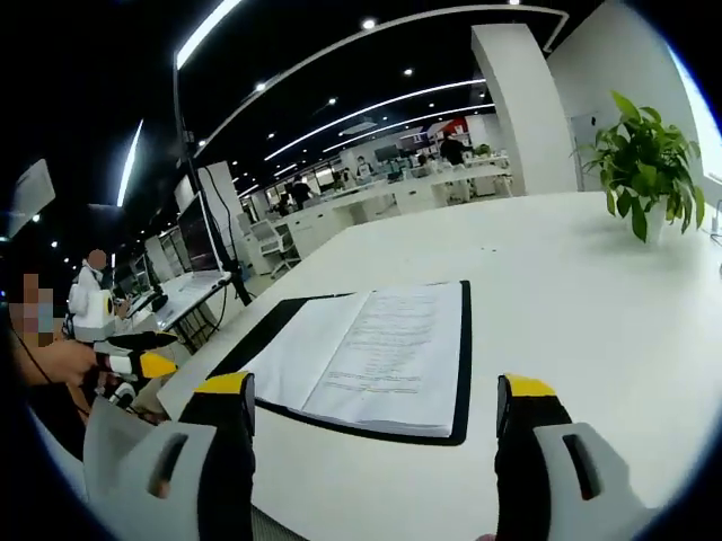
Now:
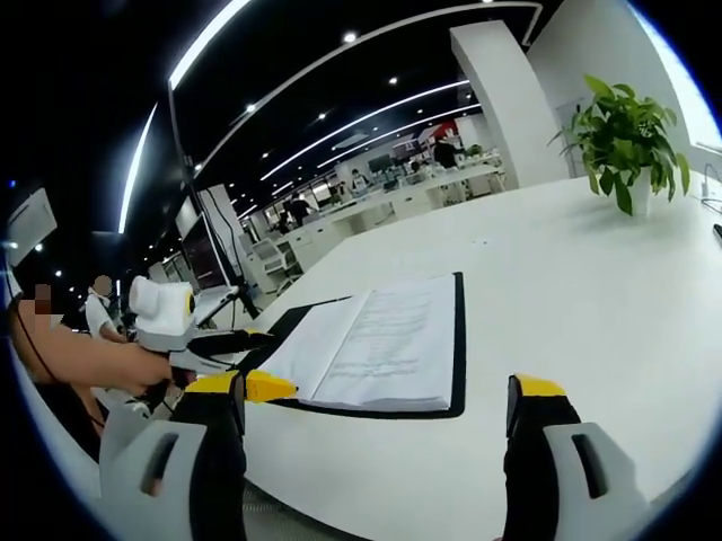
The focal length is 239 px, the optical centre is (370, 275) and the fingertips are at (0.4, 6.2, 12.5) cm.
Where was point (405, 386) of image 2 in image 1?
[406, 407]
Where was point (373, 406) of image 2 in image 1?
[371, 426]
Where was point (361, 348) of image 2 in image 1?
[359, 357]
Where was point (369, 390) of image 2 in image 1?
[366, 407]
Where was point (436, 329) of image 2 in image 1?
[441, 345]
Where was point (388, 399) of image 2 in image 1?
[388, 421]
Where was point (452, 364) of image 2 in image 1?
[456, 386]
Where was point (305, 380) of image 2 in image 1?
[295, 387]
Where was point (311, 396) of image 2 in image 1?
[302, 406]
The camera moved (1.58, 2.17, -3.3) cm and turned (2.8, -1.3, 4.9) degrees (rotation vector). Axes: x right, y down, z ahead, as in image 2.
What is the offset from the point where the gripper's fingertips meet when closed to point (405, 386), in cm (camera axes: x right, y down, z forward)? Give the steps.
Same point in image 1: (406, 407)
Lens distortion: too large to triangulate
Depth ≈ 25.5 cm
Right of the camera ≈ 4.1 cm
Down from the camera ≈ 12.9 cm
From the fingertips = (right, down, depth) - fingertips = (4.1, 12.9, 25.5) - (0.4, 6.2, 12.5) = (3.7, 6.7, 13.0) cm
Between the fingers? no
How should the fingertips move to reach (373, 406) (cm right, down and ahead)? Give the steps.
Same point in image 1: (371, 426)
Lens distortion: too large to triangulate
Depth ≈ 24.9 cm
Right of the camera ≈ 0.4 cm
Down from the camera ≈ 15.3 cm
From the fingertips = (right, down, depth) - fingertips = (0.4, 15.3, 24.9) - (0.4, 6.2, 12.5) = (0.0, 9.1, 12.4) cm
Between the fingers? no
